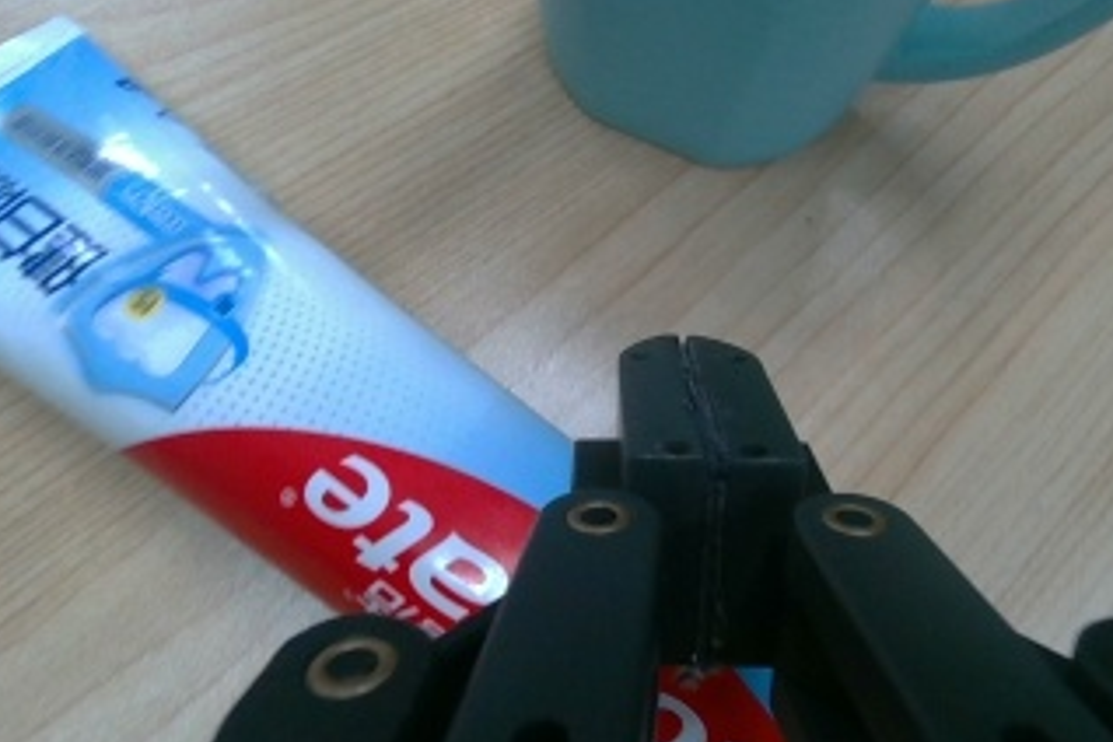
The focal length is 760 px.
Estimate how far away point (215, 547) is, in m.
0.125
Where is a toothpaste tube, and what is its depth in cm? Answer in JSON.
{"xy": [96, 257], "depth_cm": 11.4}
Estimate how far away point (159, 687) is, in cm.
11.7
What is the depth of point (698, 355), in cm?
10.7
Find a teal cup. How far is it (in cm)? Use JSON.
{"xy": [722, 75], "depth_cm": 13.2}
